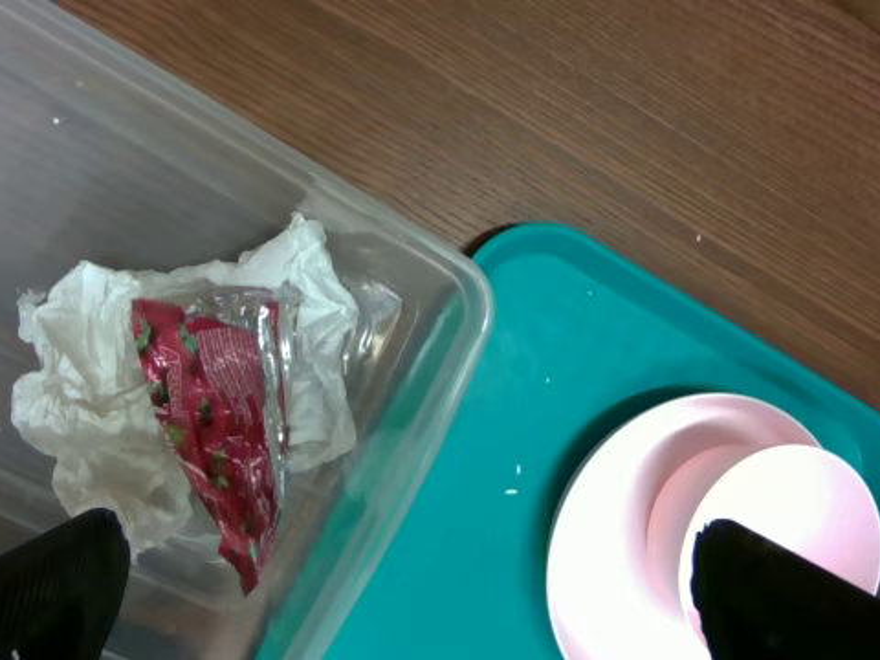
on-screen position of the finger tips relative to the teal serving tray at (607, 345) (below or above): below
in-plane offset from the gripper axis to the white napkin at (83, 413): left 14 cm, then down 7 cm
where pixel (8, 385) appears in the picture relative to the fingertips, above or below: above
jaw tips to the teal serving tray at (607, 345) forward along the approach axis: 22 cm
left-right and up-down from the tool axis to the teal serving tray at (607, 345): right 11 cm, then down 8 cm
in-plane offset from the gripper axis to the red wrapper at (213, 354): left 8 cm, then down 4 cm
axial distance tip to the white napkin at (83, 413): 14 cm
